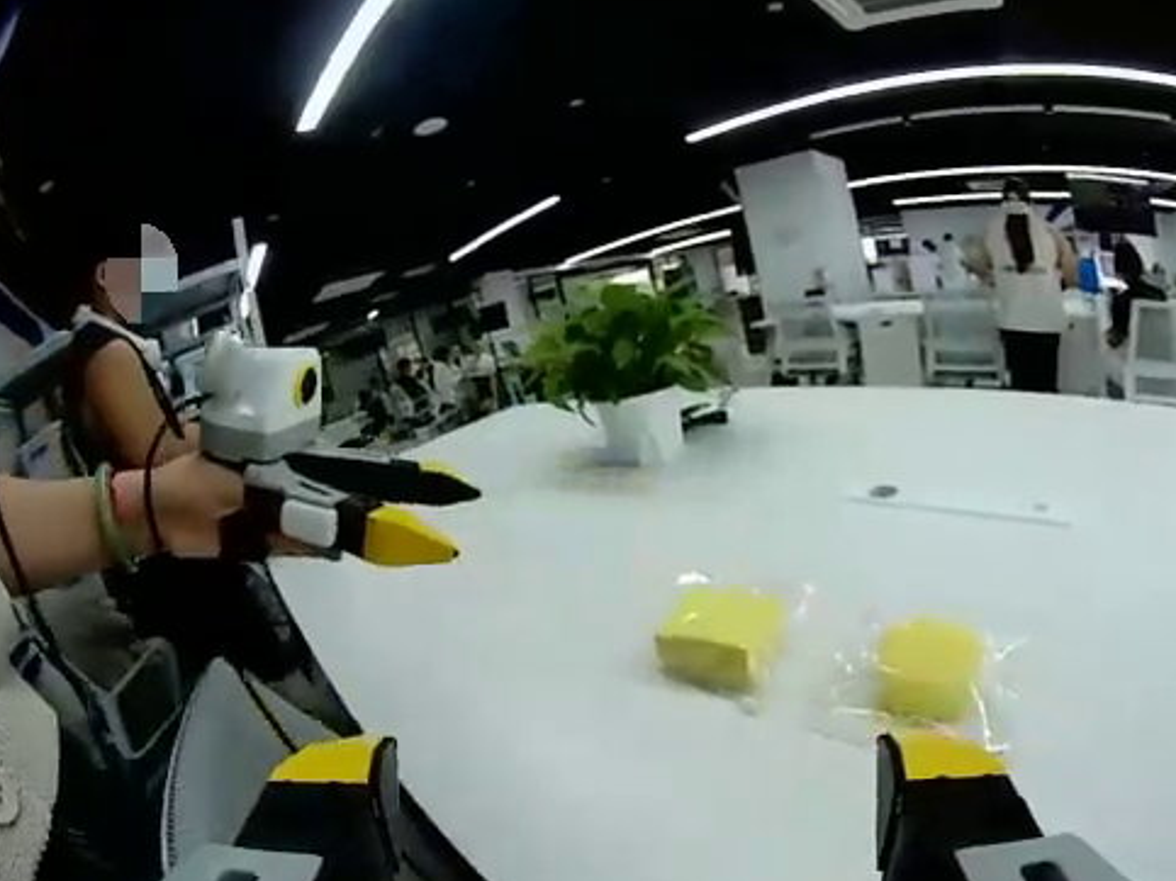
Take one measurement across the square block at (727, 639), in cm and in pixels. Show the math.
Physical size ≈ 9.5 cm
Opposite edges: (662, 621), (777, 653)
Apparent size = √((777 − 662)² + (653 − 621)²) = 119 px
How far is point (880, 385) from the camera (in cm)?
294.0
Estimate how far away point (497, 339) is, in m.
5.569
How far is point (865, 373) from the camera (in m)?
2.971
